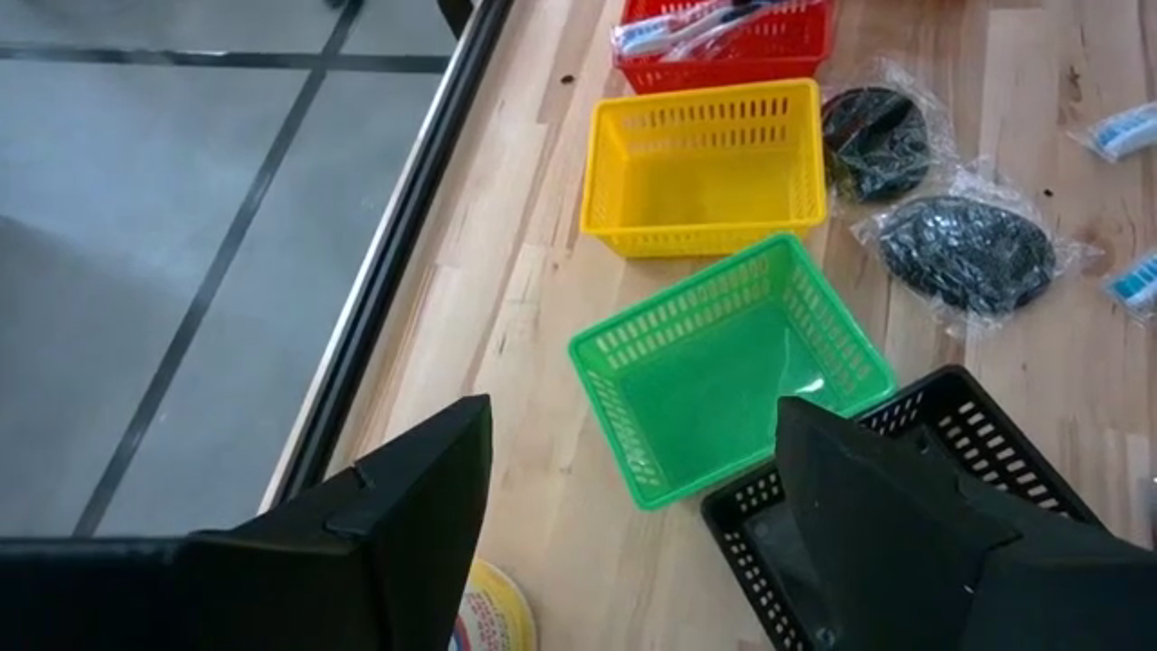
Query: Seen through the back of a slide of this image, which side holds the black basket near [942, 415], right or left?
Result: left
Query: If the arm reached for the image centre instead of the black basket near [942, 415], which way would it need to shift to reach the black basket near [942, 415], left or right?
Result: right
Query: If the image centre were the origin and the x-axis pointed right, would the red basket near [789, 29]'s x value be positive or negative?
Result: positive
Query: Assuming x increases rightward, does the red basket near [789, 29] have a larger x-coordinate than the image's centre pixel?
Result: yes
